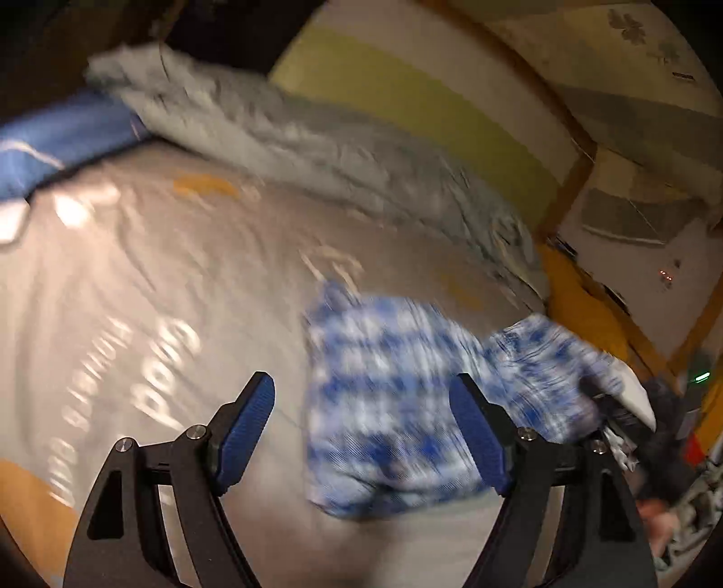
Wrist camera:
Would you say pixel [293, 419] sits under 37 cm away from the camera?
Yes.
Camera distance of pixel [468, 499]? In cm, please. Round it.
21 cm.
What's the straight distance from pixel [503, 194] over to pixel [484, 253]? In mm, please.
471 mm.
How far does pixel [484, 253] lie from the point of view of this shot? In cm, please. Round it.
95 cm.
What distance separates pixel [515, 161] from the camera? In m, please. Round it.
1.06 m.
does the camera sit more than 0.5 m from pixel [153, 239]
No.
